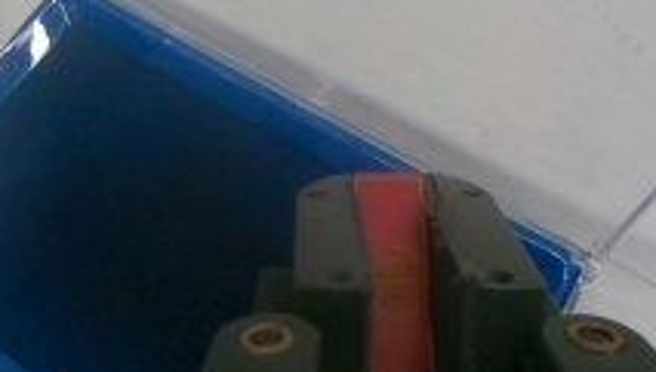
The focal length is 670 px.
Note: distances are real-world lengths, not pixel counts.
Estimate the distance that separates the spot at (143, 41) and the spot at (118, 290). Reply in plain English.

distance from the spot at (143, 41) to the spot at (118, 290) is roughly 57 mm

How far off is the spot at (432, 109) from whoever took this picture? Reply in plain English.

The camera sees the spot at (432, 109) at a depth of 163 mm.

Which has the lower depth value, the spot at (491, 290) or the spot at (558, 84)? Reply in plain English.

Weighing the spot at (491, 290) against the spot at (558, 84) for camera distance, the nearer is the spot at (491, 290).

Quick one: how much further out is the spot at (574, 225) than the spot at (118, 290)? Reply in plain English.

Compared with the spot at (118, 290), the spot at (574, 225) is farther from the lens by 23 mm.

Along the viewing direction, how far away is the spot at (143, 41)? Reply in plain English.

The range from the camera to the spot at (143, 41) is 150 mm.

What's the as-the-crow-flies distance from the spot at (574, 225) to the spot at (558, 84)? Reply in plain English.

From the spot at (574, 225) to the spot at (558, 84) it is 37 mm.

